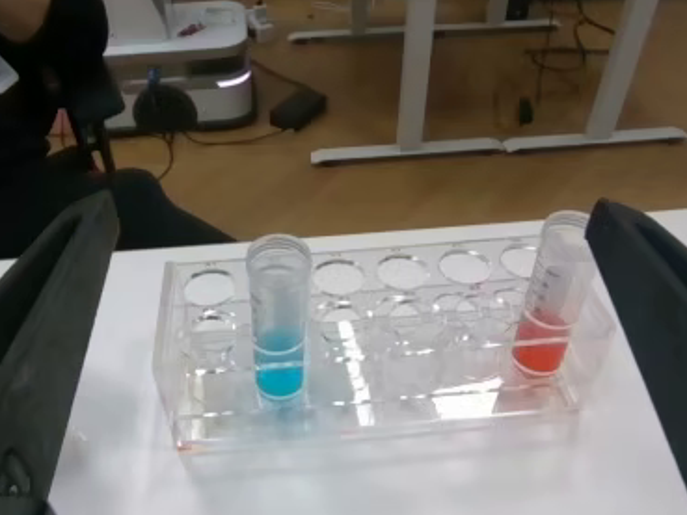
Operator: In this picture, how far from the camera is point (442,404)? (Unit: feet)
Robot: 1.2 feet.
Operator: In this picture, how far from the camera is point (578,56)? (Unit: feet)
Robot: 8.0 feet.
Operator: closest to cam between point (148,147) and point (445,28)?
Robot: Point (148,147).
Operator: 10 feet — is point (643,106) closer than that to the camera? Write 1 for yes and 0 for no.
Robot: 1
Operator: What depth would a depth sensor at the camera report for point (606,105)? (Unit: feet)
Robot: 6.0 feet.
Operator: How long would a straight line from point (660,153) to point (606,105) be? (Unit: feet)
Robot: 0.8 feet.
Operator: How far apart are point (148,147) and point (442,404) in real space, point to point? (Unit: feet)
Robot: 5.7 feet.
